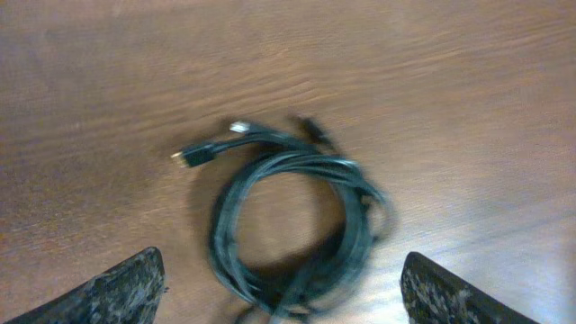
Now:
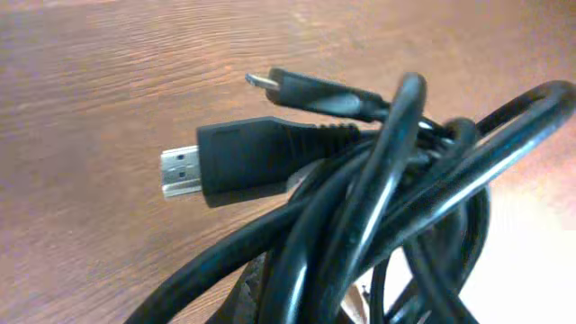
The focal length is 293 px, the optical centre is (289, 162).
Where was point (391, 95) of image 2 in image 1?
[513, 121]
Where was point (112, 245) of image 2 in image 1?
hidden
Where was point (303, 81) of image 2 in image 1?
moved
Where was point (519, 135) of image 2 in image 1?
moved
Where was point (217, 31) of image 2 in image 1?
[300, 38]
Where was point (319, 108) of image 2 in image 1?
moved
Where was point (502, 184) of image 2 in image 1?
out of view
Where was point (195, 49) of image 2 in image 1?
[274, 59]
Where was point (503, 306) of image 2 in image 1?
out of view
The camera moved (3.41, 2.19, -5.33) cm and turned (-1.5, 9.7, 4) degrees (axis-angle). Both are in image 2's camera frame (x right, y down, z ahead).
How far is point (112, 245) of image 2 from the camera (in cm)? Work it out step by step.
In image 1: hidden, so can't triangulate
Estimated depth ~ 23.8 cm
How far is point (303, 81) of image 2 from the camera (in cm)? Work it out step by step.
In image 1: it moved, so can't triangulate
Estimated depth ~ 10.4 cm
